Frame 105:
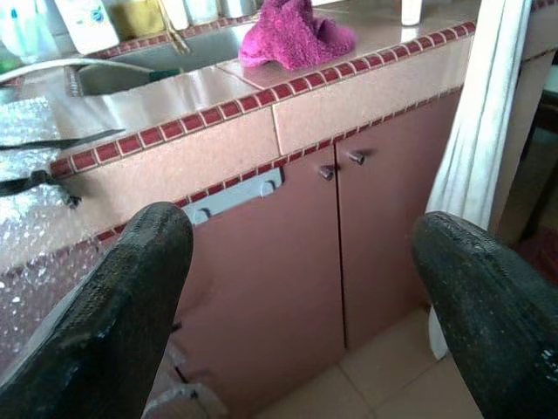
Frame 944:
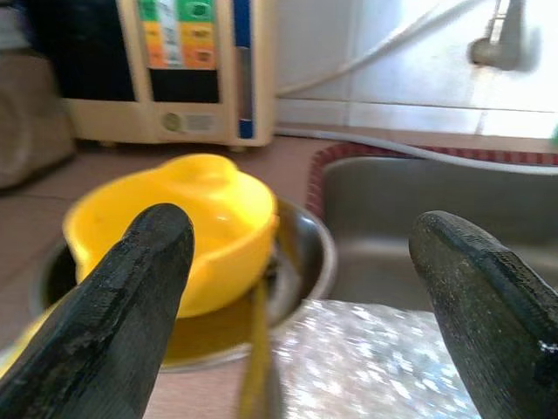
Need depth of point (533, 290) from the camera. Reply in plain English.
Around 6.4 cm.
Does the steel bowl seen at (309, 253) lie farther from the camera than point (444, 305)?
yep
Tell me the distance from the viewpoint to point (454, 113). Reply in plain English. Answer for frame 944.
Approximately 49.4 cm.
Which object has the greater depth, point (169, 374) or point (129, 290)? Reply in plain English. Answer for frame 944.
Point (169, 374), it's more distant.
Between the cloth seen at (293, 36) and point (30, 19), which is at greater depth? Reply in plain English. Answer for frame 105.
Point (30, 19) sits farther back.
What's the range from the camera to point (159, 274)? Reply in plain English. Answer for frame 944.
That's 7.5 cm.
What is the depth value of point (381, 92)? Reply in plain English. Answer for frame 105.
Estimated at 41.9 cm.
